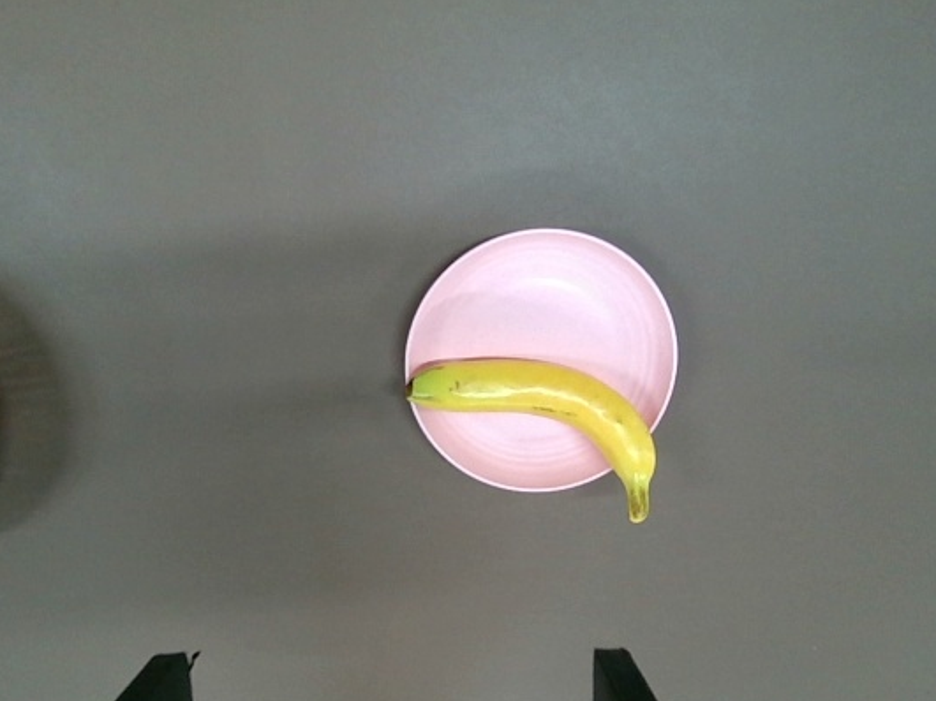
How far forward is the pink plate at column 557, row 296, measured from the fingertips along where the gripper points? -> Around 34.9 cm
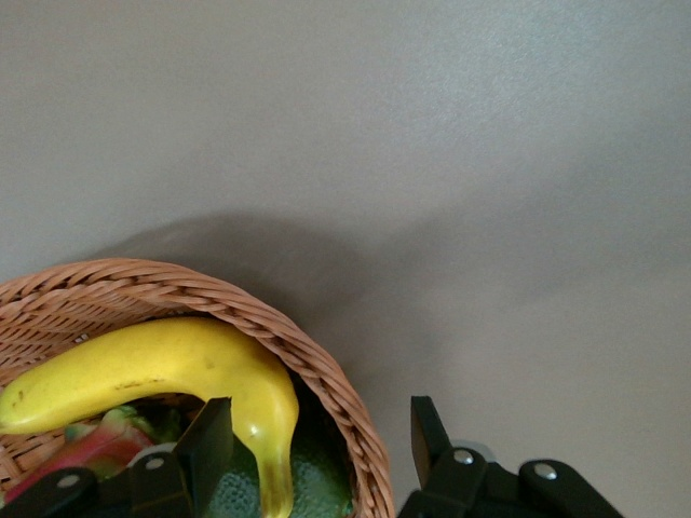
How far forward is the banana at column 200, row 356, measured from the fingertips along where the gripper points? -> Around 3.8 cm
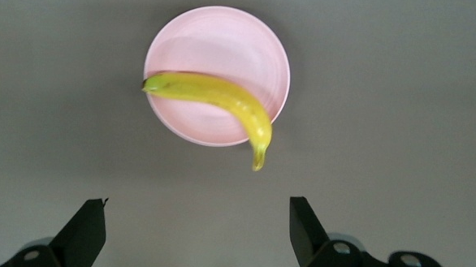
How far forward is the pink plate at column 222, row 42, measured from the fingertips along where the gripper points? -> Around 27.7 cm
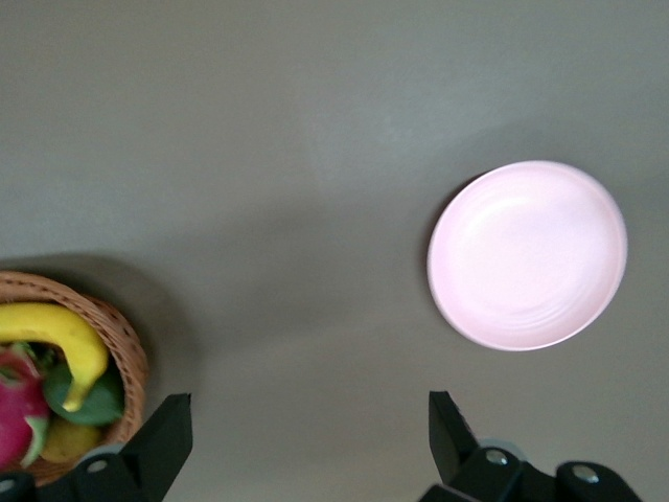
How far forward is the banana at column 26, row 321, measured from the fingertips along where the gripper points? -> Around 24.9 cm
